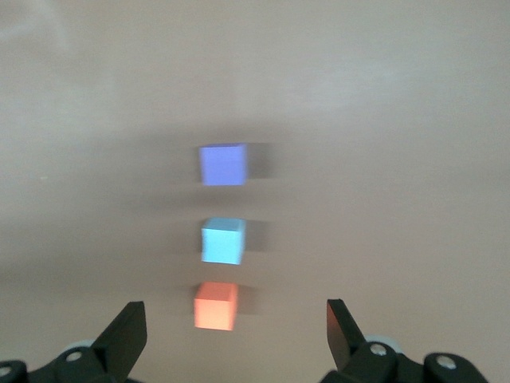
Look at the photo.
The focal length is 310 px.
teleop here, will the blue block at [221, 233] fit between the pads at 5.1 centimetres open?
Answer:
no
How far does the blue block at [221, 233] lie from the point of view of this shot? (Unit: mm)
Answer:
I'd say 509 millimetres.
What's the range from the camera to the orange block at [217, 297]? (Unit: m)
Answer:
0.557 metres from the camera.
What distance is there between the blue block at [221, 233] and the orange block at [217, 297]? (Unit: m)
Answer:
Somewhere around 0.132 metres.
